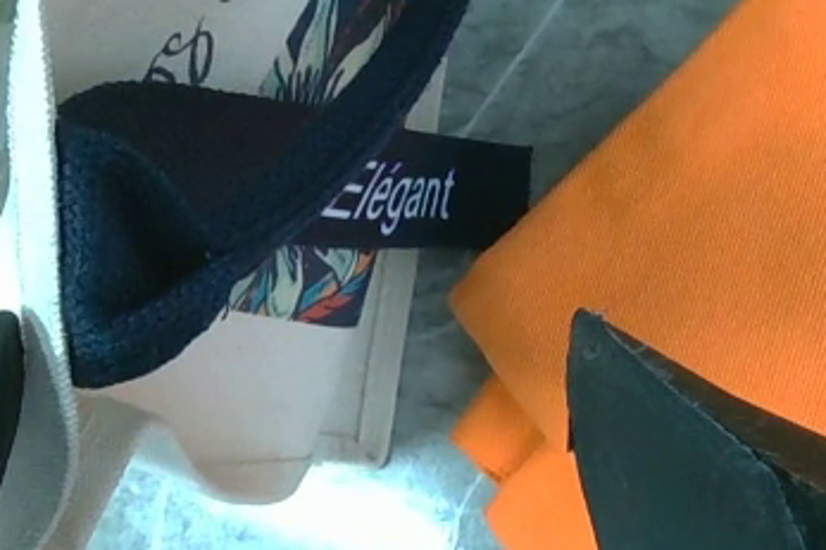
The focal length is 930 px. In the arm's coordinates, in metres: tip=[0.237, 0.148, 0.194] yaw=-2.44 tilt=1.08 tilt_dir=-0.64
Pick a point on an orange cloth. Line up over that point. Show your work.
Orange cloth: pixel (824, 220)
Going straight down, the gripper lands at: (292, 336)
Error right in the picture ≈ 0.091 m
Error up in the picture ≈ 0.035 m
Picture right, in the arm's axes = (cos(yaw), sin(yaw)) = (cos(-2.44), sin(-2.44)) = (-0.764, -0.645)
Picture up, in the arm's axes = (-sin(yaw), cos(yaw)) = (0.645, -0.764)
Move = error right × picture right + error up × picture up = 0.091 × (-0.764, -0.645) + 0.035 × (0.645, -0.764) = (-0.047, -0.085) m
Target = tip + move = (0.237, 0.148) + (-0.047, -0.085) = (0.190, 0.063) m
Distance to move = √((-0.047)² + (-0.085)²) = 0.097 m
Already lined up (within 0.02 m)? 0.097 ≥ 0.02, so no
